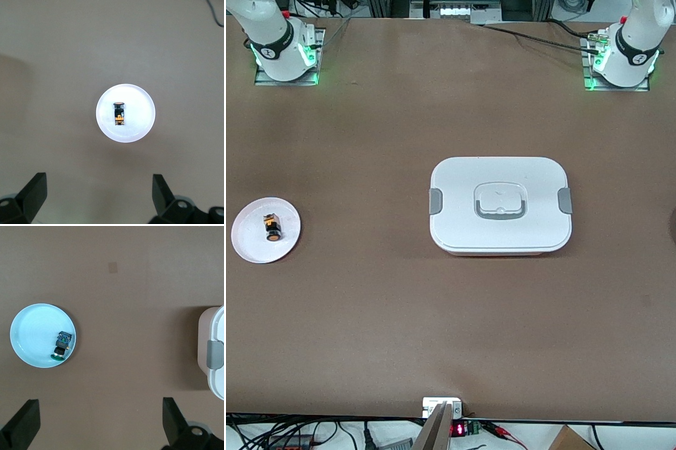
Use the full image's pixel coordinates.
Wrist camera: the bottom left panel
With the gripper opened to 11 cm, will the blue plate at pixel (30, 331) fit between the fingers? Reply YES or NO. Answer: NO.
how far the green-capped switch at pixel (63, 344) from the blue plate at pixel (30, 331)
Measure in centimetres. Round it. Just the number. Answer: 11
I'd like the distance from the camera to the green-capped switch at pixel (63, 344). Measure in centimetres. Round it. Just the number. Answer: 58
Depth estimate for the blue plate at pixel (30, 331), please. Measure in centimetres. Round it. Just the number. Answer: 60
